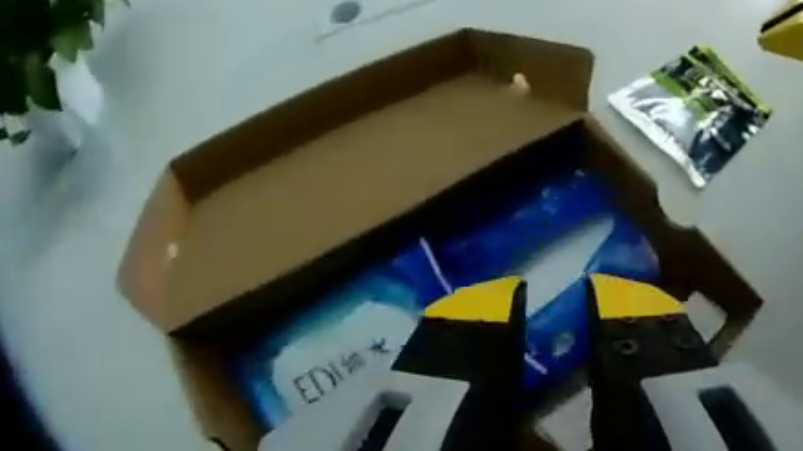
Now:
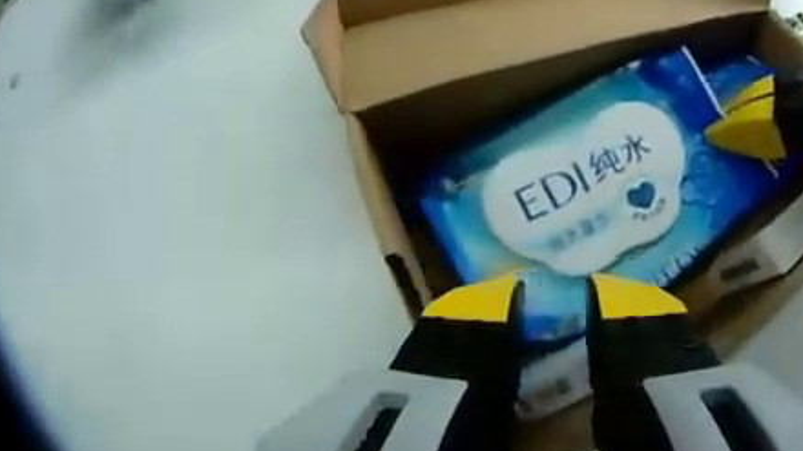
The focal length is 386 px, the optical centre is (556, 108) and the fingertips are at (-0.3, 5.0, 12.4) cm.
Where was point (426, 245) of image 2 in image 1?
[250, 417]
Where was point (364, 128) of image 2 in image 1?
[181, 342]
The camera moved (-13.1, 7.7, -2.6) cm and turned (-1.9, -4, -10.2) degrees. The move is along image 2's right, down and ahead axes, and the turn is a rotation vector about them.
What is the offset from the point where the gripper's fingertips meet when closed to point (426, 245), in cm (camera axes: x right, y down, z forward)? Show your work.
In image 1: (250, 417)
Lens distortion: too large to triangulate
Depth by eye ≈ 19.0 cm
Right of the camera ≈ -7.0 cm
Down from the camera ≈ 7.4 cm
Offset = (right, down, depth) - fingertips = (-7.0, 7.4, 19.0) - (-0.3, 5.0, 12.4) = (-6.7, 2.4, 6.6) cm
Between the fingers? no
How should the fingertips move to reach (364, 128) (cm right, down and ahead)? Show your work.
In image 1: (181, 342)
Lens distortion: too large to triangulate
Depth by eye ≈ 15.0 cm
Right of the camera ≈ -8.2 cm
Down from the camera ≈ 0.9 cm
Offset = (right, down, depth) - fingertips = (-8.2, 0.9, 15.0) - (-0.3, 5.0, 12.4) = (-7.9, -4.1, 2.6) cm
Between the fingers? no
